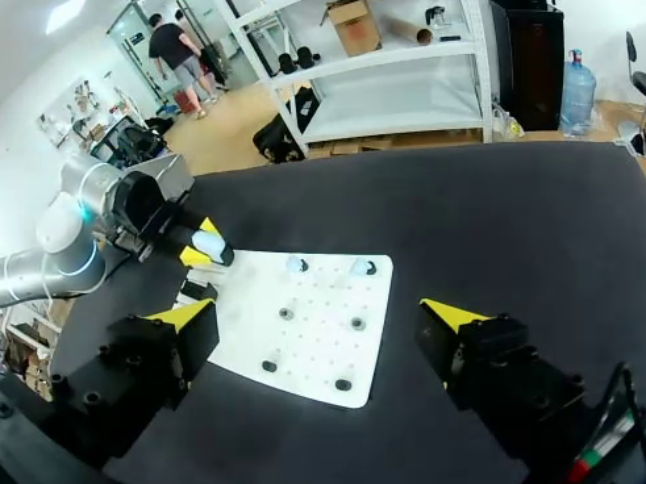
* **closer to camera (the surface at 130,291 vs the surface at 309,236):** The surface at 309,236.
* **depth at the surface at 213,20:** 262 centimetres.
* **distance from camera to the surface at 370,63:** 109 centimetres.
